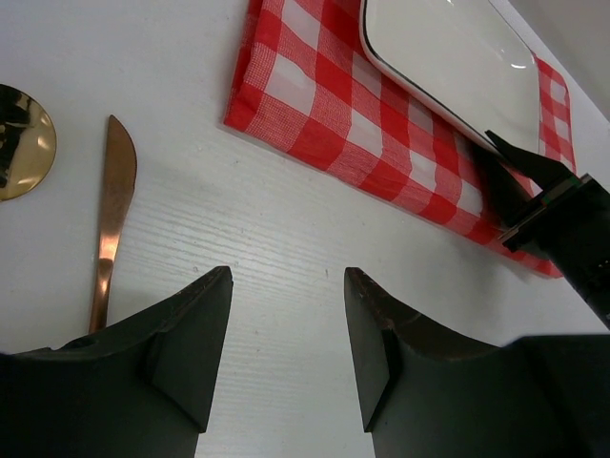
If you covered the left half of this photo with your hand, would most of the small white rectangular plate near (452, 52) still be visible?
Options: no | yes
yes
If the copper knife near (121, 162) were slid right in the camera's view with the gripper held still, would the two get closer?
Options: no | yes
yes
